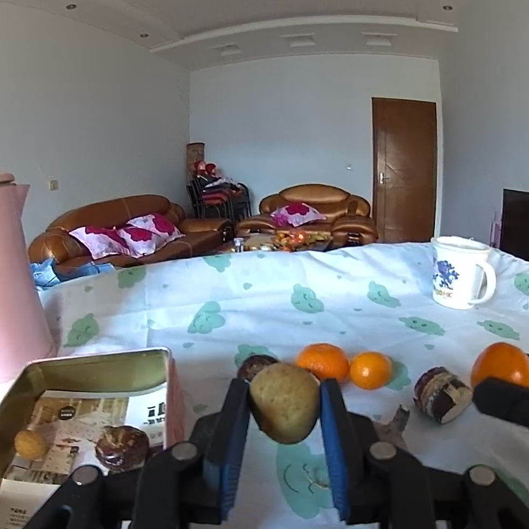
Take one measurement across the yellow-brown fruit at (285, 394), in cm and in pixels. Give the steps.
True size ≈ 2.9 cm
Edge pixels: (285, 362), (285, 444)
Size in the image = 444 - 362 = 82 px
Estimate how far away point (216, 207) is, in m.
4.010
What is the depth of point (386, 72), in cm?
346.5
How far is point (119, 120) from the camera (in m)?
2.877
